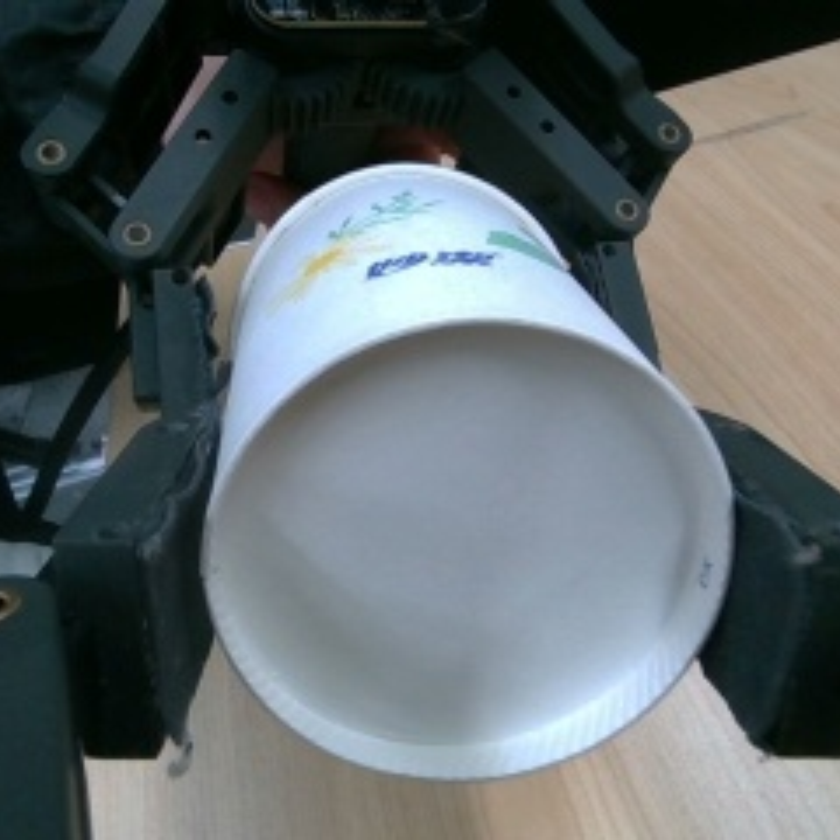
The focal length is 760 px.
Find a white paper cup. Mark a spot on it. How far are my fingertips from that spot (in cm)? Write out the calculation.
Where the fingertips would meet: pixel (437, 464), depth: about 11.2 cm
White paper cup: pixel (474, 509), depth: about 7.6 cm
Ahead = object depth - fingertip depth = 7.6 - 11.2 = -3.6 cm
Right of the fingertips: about 0.1 cm
Down from the fingertips: about 0.2 cm
Straight-line distance = sqrt(ahead^2 + right^2 + down^2) = sqrt((-3.6)^2 + 0.1^2 + 0.2^2) = 3.6 cm
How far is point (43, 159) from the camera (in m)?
0.137
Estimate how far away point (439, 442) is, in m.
0.074
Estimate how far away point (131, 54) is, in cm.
13.7
